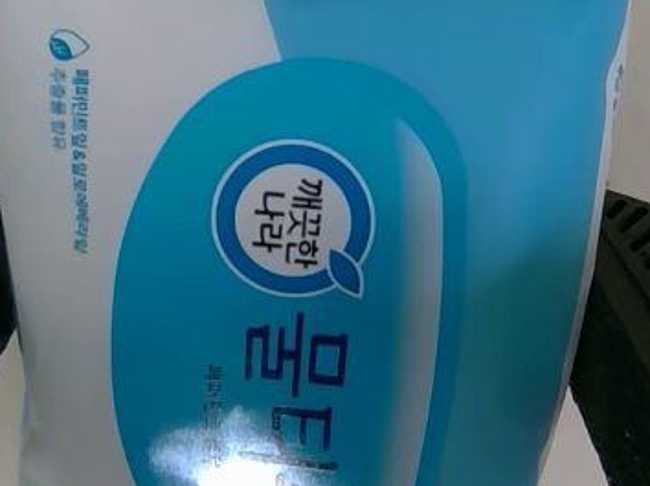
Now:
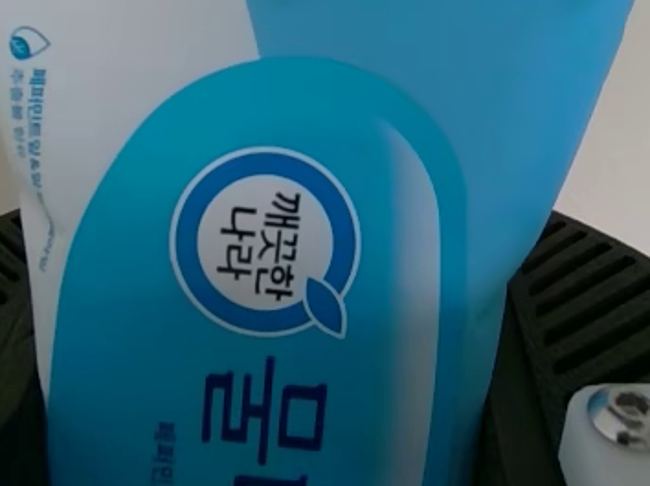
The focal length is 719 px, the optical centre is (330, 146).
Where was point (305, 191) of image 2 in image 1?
moved
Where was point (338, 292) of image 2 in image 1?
moved
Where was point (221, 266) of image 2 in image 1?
moved
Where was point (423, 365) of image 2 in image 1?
moved
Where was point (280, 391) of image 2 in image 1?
moved
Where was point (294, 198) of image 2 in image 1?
moved
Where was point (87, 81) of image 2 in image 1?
moved
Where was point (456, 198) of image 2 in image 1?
moved
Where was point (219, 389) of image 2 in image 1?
moved
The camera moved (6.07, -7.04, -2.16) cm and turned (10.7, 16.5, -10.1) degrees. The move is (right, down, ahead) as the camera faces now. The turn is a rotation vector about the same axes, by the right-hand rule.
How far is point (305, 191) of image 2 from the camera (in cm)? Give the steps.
Match in image 1: it moved, so can't triangulate
Depth ≈ 8.0 cm
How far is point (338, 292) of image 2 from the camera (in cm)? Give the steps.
Match in image 1: it moved, so can't triangulate
Depth ≈ 8.1 cm
